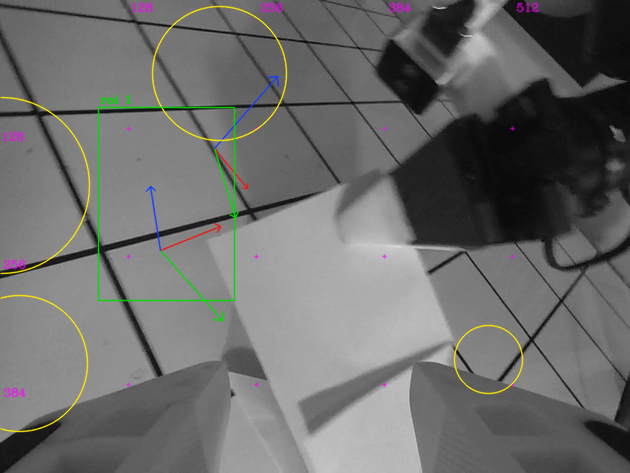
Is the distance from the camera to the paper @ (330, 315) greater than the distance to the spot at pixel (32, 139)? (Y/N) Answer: N
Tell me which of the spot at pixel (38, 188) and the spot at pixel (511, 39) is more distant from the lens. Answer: The spot at pixel (511, 39)
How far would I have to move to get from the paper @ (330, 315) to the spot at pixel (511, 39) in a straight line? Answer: About 64.7 cm
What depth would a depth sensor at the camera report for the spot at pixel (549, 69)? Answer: About 60.1 cm
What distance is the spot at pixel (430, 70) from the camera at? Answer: About 20.5 cm
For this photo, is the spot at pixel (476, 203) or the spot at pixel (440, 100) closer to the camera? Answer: The spot at pixel (476, 203)
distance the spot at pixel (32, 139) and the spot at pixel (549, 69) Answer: About 68.3 cm
